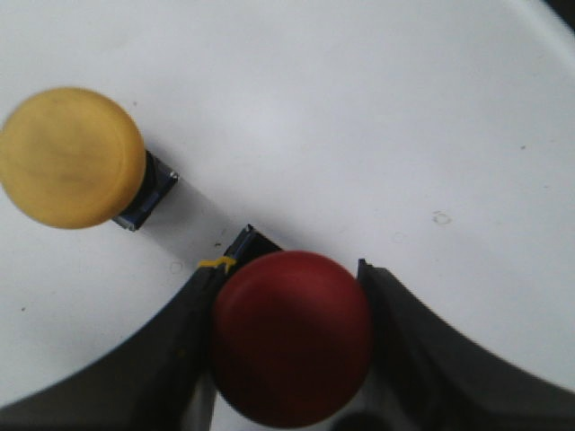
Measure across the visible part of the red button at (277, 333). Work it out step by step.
Physical size ≈ 3.7 cm
Edge pixels: (212, 307), (367, 371)
Apparent size = √((367 − 212)² + (371 − 307)²) = 168 px
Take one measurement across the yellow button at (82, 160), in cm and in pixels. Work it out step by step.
Physical size ≈ 3.8 cm
Edge pixels: (35, 220), (123, 110)
Apparent size = √((123 − 35)² + (220 − 110)²) = 141 px
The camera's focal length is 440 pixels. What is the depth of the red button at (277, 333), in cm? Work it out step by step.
Depth = focal length × physical size / apparent size = 440 × 3.7 / 168 = 9.7 cm
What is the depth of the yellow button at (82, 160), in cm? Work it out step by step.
Depth = focal length × physical size / apparent size = 440 × 3.8 / 141 = 11.9 cm
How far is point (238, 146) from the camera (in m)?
0.201
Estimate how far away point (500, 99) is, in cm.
22.1
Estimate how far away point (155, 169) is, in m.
0.165
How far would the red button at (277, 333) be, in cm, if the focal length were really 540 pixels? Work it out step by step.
Depth = focal length × physical size / apparent size = 540 × 3.7 / 168 = 11.9 cm
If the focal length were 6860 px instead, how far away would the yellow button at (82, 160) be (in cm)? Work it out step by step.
Depth = focal length × physical size / apparent size = 6860 × 3.8 / 141 = 184.9 cm
